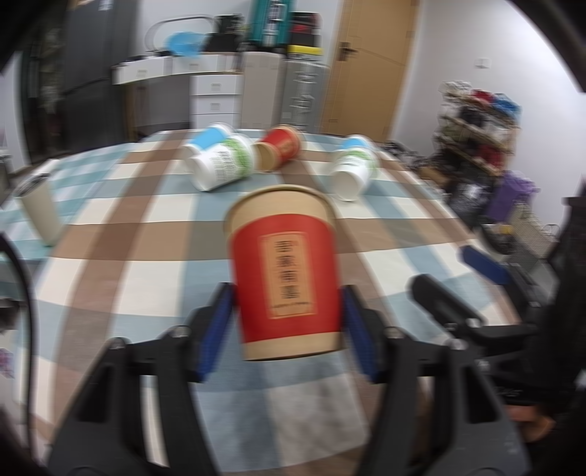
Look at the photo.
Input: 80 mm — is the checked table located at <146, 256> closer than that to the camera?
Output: no
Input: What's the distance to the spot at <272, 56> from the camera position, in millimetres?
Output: 1279 mm
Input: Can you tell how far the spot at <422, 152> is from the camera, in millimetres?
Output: 2001 mm
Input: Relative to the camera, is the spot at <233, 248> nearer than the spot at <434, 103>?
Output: yes
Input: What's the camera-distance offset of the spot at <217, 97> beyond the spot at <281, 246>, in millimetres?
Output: 1298 mm
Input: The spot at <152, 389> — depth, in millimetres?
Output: 112 mm
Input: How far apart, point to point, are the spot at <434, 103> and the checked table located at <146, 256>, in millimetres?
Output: 2617 mm
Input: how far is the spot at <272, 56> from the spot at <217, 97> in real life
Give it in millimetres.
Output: 510 mm
